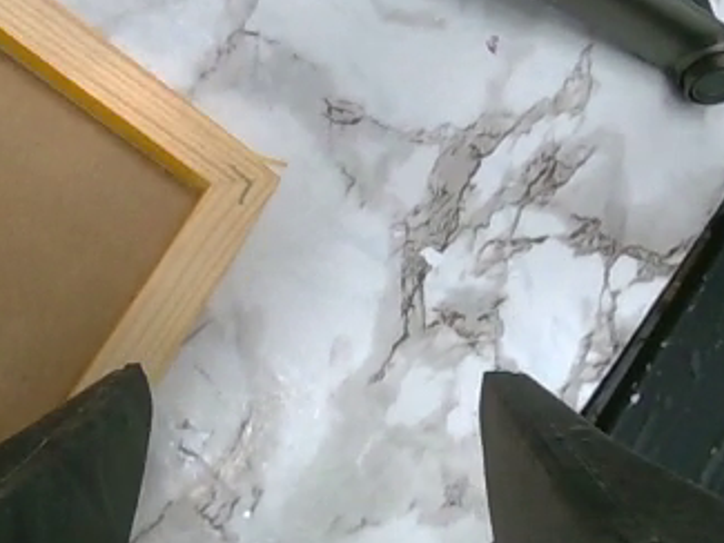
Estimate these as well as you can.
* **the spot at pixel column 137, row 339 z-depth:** 8.0 in
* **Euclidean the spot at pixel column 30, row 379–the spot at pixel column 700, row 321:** 9.4 in
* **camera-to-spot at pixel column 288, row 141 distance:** 9.9 in
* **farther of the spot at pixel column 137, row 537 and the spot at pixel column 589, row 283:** the spot at pixel column 589, row 283
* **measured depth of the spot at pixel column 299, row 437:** 9.2 in
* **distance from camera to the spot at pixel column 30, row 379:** 7.6 in
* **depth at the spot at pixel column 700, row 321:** 12.7 in
